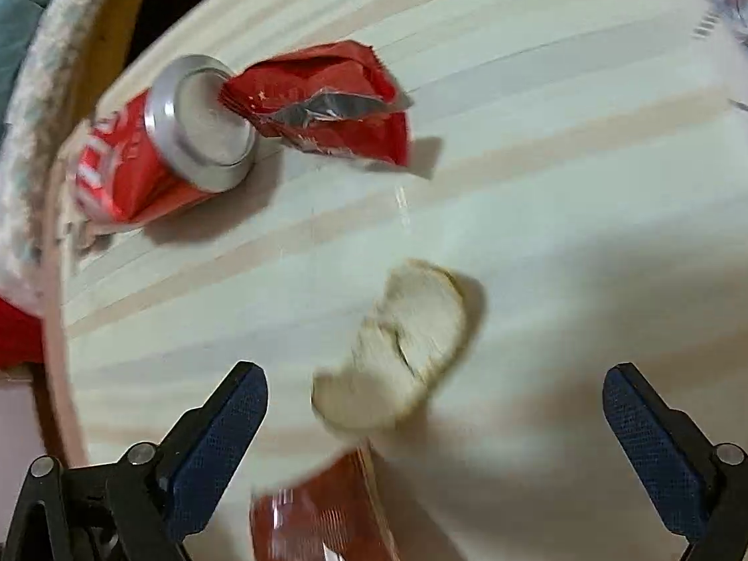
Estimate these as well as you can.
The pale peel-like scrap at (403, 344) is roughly 4 cm across.
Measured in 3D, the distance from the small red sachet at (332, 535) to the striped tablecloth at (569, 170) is 16 cm.
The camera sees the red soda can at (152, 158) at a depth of 13 cm.
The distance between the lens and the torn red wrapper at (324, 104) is 13 cm.
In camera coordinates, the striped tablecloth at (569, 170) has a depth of 13 cm.
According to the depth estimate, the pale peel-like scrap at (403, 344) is 14 cm from the camera.
